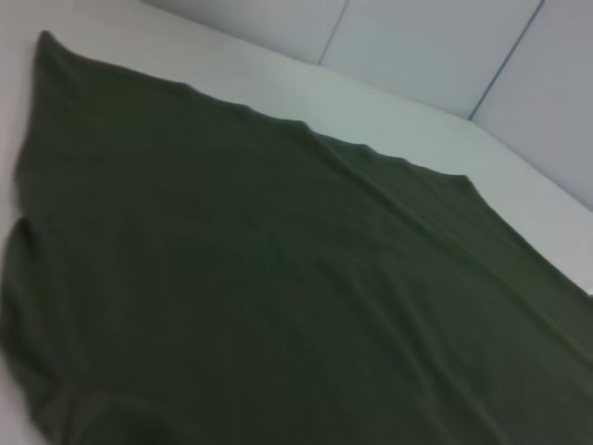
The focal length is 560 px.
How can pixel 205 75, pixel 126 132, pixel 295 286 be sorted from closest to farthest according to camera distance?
pixel 295 286 < pixel 126 132 < pixel 205 75

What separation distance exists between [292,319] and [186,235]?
0.084 m

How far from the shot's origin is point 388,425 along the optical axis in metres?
0.278

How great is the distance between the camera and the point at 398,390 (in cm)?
30.5

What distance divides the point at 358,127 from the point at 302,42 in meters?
0.261

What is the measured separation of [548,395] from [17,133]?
38.1 cm

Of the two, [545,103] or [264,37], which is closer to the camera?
[264,37]

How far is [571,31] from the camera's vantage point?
1.002 metres

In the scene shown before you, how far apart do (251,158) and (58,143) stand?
0.547 ft

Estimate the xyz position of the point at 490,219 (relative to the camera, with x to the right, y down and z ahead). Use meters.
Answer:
(0.224, -0.008, 0.636)

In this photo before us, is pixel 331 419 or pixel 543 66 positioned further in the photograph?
pixel 543 66

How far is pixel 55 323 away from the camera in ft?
0.786

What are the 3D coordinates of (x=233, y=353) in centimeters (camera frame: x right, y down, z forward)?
(-2.7, 6.1, 27.3)

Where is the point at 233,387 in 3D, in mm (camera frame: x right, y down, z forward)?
(-26, 72, 254)

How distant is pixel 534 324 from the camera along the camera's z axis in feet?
1.478

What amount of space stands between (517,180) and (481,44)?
1.038 feet

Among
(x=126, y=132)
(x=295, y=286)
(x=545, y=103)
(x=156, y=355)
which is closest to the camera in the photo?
(x=156, y=355)

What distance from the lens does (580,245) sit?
2.350 feet

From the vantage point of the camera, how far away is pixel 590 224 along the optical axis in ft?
2.757

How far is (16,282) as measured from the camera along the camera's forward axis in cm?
25.0

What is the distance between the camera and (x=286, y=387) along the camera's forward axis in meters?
0.270

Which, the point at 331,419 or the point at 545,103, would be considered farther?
the point at 545,103

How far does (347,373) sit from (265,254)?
0.329ft
